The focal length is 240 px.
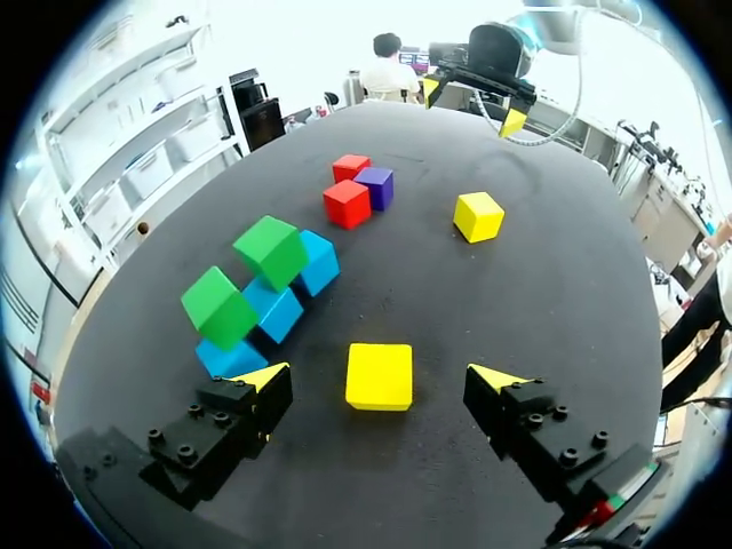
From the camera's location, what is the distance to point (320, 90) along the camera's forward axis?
6.218 feet

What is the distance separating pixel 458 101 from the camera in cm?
198.5

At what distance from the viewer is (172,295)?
177 millimetres

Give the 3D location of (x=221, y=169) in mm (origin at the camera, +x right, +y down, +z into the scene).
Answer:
(-1258, -886, 1498)

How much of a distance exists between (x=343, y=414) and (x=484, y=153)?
0.381 metres

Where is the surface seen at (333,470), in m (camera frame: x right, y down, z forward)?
(-0.024, 0.104, 0.099)

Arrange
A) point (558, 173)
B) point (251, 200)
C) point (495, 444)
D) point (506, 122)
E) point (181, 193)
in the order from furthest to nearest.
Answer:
1. point (181, 193)
2. point (558, 173)
3. point (251, 200)
4. point (506, 122)
5. point (495, 444)

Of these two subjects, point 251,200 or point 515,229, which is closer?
point 515,229

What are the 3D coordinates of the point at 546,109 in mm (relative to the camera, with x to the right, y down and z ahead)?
(1665, -1680, 1472)

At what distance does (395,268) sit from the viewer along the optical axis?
0.183 meters

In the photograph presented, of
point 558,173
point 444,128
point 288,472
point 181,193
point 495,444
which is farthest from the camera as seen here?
point 181,193

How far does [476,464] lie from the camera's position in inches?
3.76

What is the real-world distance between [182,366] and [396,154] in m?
0.349

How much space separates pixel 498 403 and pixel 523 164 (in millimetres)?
371

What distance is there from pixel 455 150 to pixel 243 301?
0.349 metres

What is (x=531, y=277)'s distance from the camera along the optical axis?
0.557ft

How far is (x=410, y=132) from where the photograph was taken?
371mm

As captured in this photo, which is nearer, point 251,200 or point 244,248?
point 244,248

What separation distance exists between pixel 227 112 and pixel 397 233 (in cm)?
188.8

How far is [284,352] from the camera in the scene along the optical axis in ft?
0.473

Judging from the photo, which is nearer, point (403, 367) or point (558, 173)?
point (403, 367)

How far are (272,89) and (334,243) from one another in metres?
2.286

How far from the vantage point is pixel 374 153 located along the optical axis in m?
0.313
